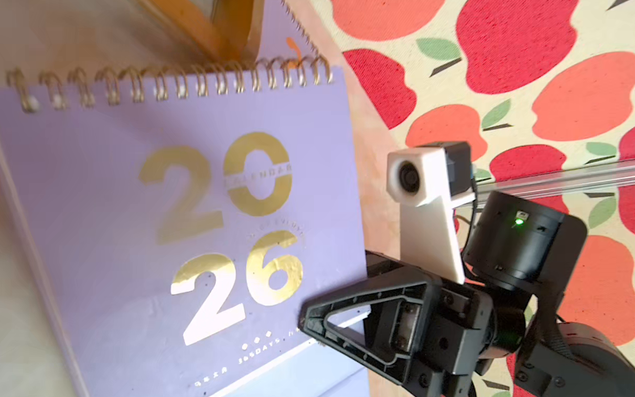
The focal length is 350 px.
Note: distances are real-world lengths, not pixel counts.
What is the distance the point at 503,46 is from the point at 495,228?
34.9cm

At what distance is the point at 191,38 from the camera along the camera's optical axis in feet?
0.671

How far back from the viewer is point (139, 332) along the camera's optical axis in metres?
0.132

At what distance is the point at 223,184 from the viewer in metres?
0.147

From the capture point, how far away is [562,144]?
2.162ft

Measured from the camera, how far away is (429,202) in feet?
0.668

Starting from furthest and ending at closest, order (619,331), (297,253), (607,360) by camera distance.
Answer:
(619,331)
(607,360)
(297,253)

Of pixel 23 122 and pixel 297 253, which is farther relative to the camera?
pixel 297 253

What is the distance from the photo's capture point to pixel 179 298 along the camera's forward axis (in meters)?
0.140

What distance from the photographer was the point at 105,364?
126 mm

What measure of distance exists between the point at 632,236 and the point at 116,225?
825 millimetres

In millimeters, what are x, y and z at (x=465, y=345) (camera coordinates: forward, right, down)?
(182, 78, 73)

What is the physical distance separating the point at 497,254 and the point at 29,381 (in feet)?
0.845

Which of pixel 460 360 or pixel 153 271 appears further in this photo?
pixel 460 360

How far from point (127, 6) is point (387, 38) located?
0.359 m

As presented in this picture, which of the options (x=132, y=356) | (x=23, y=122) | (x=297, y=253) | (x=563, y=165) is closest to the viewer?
(x=23, y=122)

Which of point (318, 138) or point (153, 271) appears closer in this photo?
point (153, 271)

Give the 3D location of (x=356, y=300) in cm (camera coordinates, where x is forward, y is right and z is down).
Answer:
(19.1, 2.1, 5.3)

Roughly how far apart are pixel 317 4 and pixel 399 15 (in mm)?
101

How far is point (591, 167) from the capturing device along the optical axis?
69.9 centimetres

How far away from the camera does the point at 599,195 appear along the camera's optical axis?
2.292 feet

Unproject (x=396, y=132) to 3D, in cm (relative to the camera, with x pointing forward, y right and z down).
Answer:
(65.4, 14.0, -10.7)

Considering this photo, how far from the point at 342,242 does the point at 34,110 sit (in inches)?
5.37
